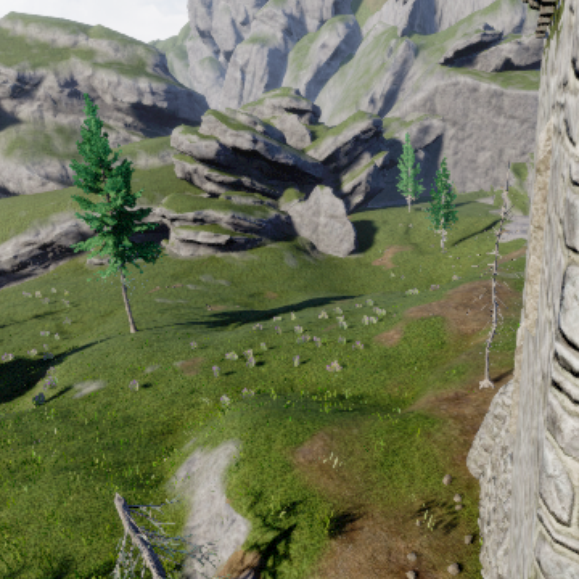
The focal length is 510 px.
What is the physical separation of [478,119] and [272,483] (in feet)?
245

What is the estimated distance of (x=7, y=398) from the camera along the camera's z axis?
32704mm

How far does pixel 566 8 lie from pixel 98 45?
92015 mm

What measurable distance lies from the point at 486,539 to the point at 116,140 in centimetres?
8127

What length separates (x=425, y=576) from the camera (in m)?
12.0

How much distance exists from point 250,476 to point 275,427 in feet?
8.45

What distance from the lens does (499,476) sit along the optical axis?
1186 cm

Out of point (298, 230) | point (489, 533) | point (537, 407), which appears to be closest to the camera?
point (537, 407)

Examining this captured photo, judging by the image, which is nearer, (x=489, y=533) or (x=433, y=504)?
(x=489, y=533)

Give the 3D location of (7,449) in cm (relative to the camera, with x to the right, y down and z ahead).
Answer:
(-1161, 675, 2261)

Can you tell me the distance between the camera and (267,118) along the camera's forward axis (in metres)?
79.0

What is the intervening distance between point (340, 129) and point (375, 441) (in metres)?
61.2

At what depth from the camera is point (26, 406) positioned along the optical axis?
101ft

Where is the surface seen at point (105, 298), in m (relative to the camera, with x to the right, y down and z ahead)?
(-16.35, 0.97, 48.73)

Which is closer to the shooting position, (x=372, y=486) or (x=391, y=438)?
(x=372, y=486)

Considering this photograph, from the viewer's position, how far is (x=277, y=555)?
1330 centimetres

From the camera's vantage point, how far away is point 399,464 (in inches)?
623

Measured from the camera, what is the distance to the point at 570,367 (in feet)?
10.8

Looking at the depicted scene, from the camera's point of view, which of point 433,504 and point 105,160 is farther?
point 105,160

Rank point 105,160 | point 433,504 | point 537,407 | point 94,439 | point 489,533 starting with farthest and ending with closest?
point 105,160, point 94,439, point 433,504, point 489,533, point 537,407

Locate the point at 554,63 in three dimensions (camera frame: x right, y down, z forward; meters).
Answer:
(3.25, -2.75, 6.11)

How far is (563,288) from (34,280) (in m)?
61.1

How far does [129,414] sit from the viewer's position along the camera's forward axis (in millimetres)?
25049
